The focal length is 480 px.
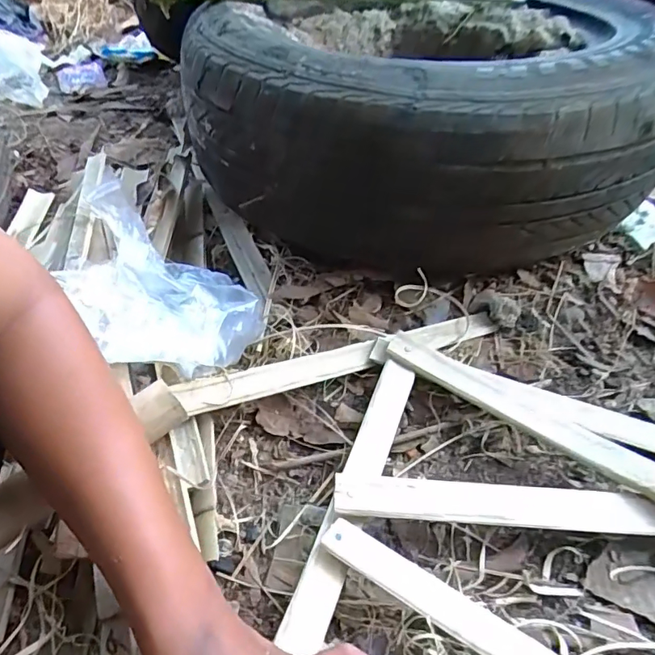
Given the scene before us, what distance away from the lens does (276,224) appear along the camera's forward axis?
1.857ft

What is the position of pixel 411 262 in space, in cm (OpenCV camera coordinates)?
(8.6, -6.6, 52.3)

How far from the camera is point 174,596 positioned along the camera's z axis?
0.779 ft

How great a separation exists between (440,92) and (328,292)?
20.8cm

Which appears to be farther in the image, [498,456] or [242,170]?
[242,170]

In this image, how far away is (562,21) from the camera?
714 mm

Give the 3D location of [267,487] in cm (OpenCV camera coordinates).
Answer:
(-5.0, 13.4, 39.0)

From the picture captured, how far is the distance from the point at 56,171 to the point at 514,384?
0.689 metres

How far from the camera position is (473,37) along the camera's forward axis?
710mm

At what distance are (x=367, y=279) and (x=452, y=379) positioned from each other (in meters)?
0.161

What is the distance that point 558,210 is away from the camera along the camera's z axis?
484mm

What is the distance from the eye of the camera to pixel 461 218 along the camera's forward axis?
48.4 cm

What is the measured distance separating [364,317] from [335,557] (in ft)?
0.834

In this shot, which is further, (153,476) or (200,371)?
(200,371)

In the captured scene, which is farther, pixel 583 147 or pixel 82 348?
pixel 583 147

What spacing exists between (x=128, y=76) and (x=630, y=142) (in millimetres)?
952

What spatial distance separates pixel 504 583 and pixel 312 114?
40.4 centimetres

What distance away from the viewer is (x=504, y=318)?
1.647 ft

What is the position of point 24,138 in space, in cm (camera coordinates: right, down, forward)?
(-48.7, -30.1, 76.1)

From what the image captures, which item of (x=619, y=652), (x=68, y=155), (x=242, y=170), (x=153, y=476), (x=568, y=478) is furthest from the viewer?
(x=68, y=155)

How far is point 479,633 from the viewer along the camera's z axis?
28.9 cm

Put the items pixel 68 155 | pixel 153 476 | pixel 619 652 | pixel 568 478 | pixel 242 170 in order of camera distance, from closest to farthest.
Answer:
pixel 153 476 → pixel 619 652 → pixel 568 478 → pixel 242 170 → pixel 68 155

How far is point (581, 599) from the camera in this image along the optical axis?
0.343 metres
